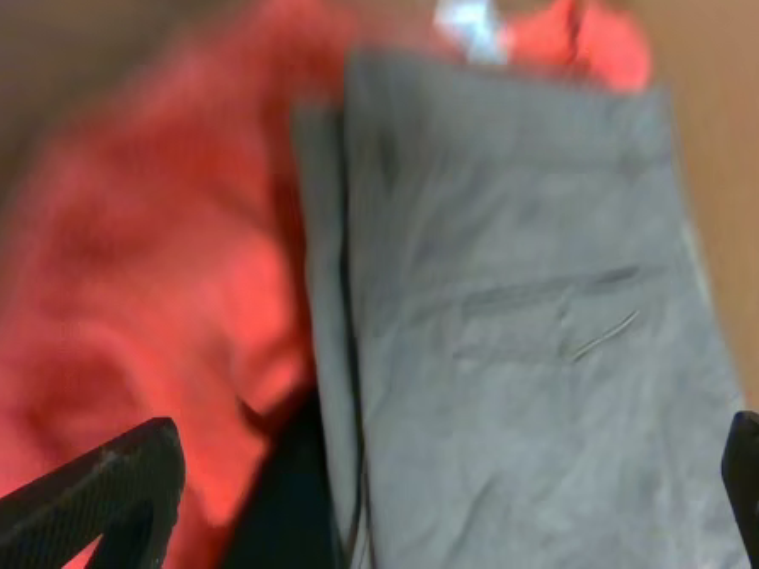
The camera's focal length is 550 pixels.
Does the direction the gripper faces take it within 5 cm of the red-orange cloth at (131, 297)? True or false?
False
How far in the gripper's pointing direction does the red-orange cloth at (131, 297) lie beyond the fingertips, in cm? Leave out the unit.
6.5
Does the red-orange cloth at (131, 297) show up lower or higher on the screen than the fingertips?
Higher
